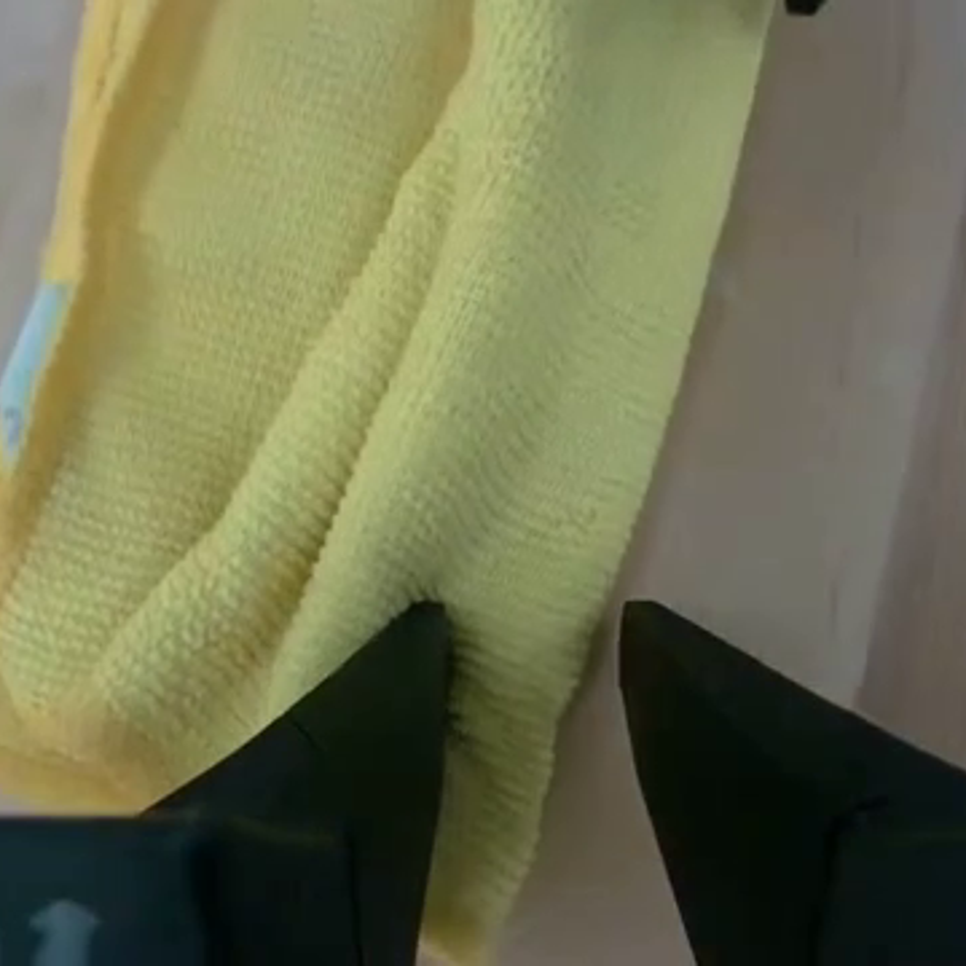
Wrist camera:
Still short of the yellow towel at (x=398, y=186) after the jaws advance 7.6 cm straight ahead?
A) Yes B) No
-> B
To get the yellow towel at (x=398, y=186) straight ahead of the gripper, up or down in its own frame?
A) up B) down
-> A
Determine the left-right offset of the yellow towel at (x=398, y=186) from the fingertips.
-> 1.7 cm left
